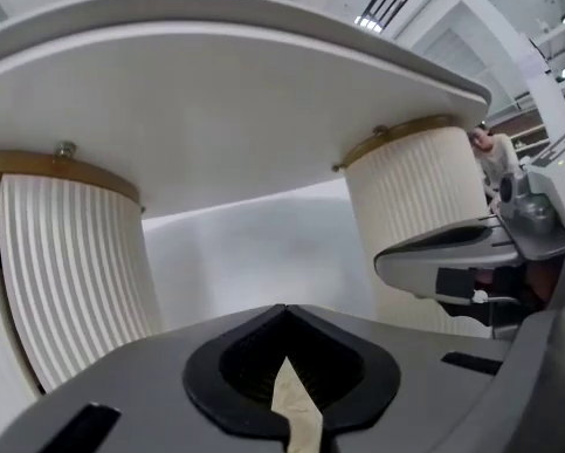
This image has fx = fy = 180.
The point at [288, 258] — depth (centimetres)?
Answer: 62.9
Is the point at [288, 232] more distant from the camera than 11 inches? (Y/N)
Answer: Y
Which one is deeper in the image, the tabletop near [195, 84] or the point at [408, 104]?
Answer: point at [408, 104]
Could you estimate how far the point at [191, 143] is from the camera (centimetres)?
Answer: 19.2
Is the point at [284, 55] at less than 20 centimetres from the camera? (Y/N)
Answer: Y
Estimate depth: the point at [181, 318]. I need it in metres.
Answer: 0.521
